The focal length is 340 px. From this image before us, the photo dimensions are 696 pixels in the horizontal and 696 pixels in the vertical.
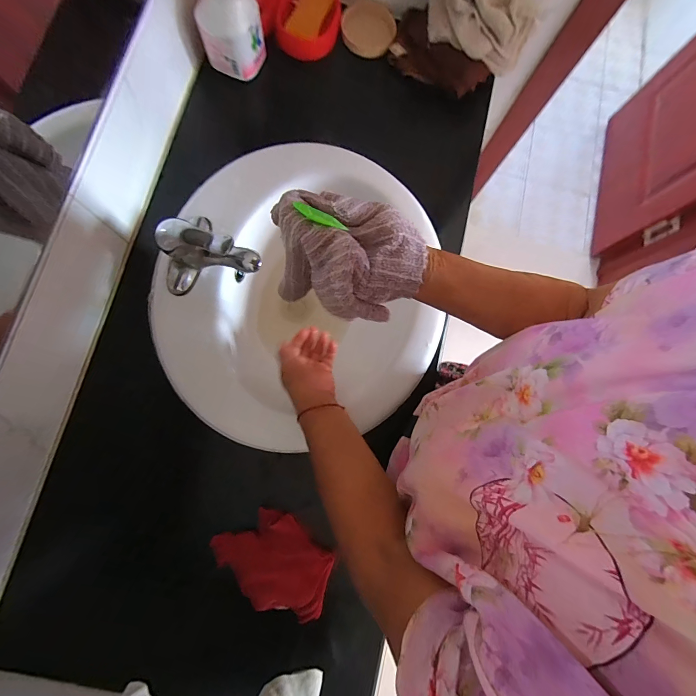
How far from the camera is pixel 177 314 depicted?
50.8 cm

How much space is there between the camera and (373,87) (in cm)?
69.4

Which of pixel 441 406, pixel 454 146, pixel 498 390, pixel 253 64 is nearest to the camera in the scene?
pixel 498 390

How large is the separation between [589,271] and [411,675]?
70.75 inches

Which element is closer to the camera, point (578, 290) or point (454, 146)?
point (578, 290)

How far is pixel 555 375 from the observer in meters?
0.24

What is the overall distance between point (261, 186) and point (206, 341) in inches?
10.59

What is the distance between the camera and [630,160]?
4.678 feet

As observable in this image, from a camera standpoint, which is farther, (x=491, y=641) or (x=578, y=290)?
(x=578, y=290)

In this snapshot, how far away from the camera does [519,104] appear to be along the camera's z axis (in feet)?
2.51

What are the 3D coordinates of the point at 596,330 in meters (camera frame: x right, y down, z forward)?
(0.178, -0.012, 0.241)

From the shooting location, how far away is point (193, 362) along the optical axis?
1.630 ft

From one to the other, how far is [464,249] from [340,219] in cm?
137.4

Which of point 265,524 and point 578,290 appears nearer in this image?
point 578,290

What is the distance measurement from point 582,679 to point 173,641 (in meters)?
0.59

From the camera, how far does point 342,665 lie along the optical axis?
0.54 meters

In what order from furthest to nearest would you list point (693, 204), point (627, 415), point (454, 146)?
point (693, 204) → point (454, 146) → point (627, 415)

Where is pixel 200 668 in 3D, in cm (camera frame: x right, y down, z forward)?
(-21.0, 45.9, 48.0)

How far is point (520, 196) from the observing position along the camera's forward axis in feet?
5.05

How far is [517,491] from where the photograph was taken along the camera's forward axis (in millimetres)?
191

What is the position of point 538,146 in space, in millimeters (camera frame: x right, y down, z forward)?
(918, -971, 1619)

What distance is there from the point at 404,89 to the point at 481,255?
102.0 cm

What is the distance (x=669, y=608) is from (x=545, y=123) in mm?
2165
